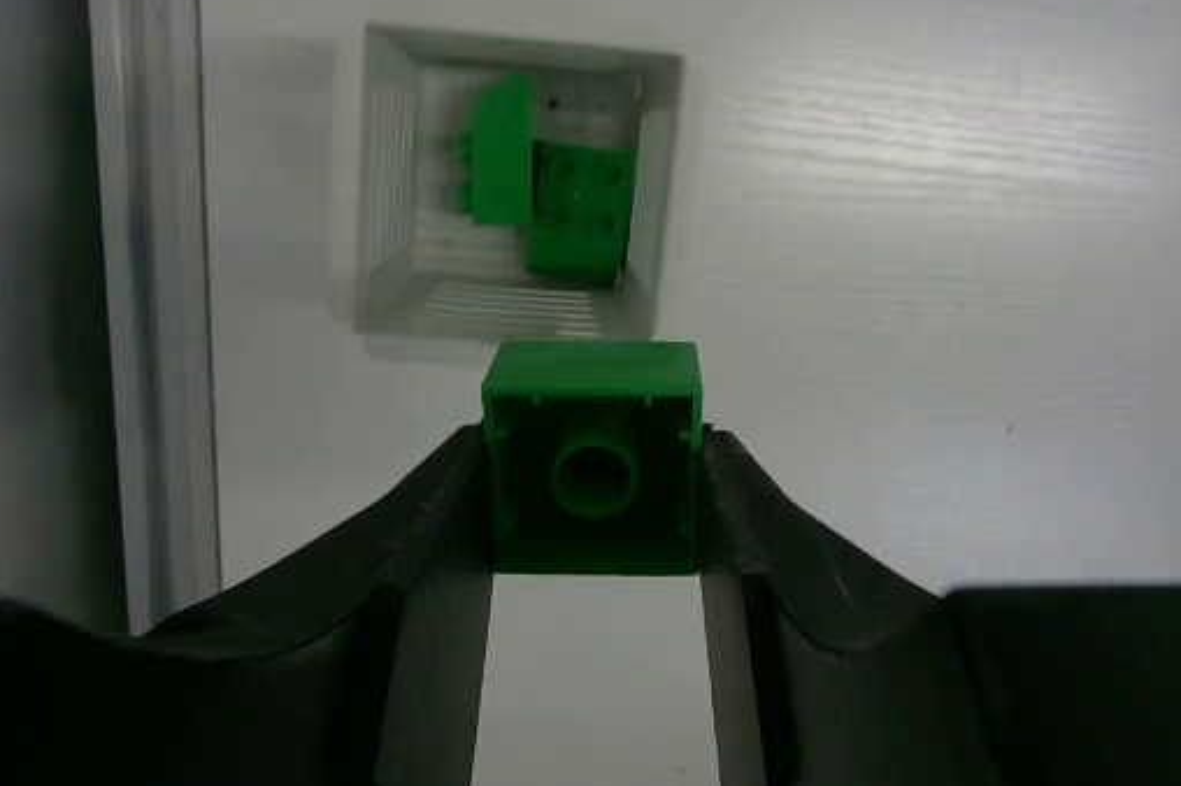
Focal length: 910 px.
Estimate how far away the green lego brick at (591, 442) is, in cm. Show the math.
True size ≈ 3.5 cm
Opposite edges: (591, 343), (591, 573)
Size in pixels = 573 − 343 = 230 px
Depth = focal length × true size / size in pixels = 910 × 3.5 / 230 = 13.8 cm
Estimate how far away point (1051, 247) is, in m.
0.34
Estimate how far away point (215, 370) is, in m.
0.33
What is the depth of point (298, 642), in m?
0.06
